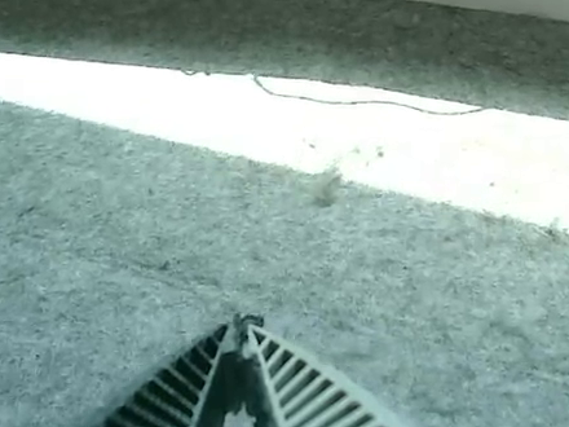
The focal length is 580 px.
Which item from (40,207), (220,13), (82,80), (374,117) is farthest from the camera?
(220,13)

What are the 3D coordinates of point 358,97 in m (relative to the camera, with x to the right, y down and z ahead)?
(0.048, -0.075, 0.383)

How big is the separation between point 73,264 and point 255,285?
94 millimetres

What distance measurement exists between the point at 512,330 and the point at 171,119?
232 mm

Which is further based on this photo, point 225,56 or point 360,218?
point 225,56

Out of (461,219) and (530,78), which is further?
(530,78)

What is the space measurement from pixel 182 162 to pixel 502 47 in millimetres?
242

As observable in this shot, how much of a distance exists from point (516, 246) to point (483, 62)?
163 mm

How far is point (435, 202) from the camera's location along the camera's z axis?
12.61 inches

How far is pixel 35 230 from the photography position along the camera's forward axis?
30.8 centimetres

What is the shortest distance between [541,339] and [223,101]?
0.234 m

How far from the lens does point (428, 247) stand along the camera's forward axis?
0.980 ft

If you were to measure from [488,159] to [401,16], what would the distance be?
160 mm

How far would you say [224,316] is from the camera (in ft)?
0.891

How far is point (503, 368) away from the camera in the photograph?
0.834 ft

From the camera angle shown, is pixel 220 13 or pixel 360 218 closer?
pixel 360 218

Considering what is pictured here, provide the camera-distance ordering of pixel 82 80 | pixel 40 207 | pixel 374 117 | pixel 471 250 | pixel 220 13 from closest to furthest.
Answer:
pixel 471 250 → pixel 40 207 → pixel 374 117 → pixel 82 80 → pixel 220 13

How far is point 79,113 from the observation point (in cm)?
37.4

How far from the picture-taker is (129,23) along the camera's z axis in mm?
445

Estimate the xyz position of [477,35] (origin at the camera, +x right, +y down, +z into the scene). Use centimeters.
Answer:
(13.9, -12.8, 43.0)

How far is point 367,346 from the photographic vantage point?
0.261 m

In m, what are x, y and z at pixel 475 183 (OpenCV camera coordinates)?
(0.107, -0.017, 0.330)

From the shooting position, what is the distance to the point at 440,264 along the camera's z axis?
29.2 centimetres
